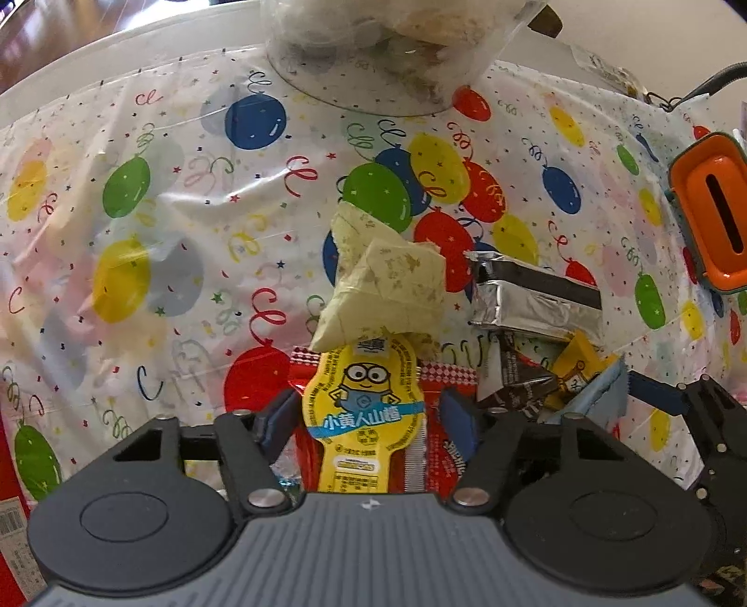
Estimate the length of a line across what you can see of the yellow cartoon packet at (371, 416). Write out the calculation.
Real size ≈ 5.0 cm
Opposite edges: (308, 430), (424, 406)
Apparent size = √((424 − 308)² + (430 − 406)²) = 118 px
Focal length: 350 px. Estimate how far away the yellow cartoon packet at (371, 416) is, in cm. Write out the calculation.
Depth = focal length × real size ÷ apparent size = 350 × 5.0 ÷ 118 = 14.8 cm
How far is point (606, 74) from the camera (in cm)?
36.3
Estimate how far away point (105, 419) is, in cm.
14.3
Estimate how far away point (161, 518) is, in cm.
4.7
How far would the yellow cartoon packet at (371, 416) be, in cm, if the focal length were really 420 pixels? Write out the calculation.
Depth = focal length × real size ÷ apparent size = 420 × 5.0 ÷ 118 = 17.8 cm
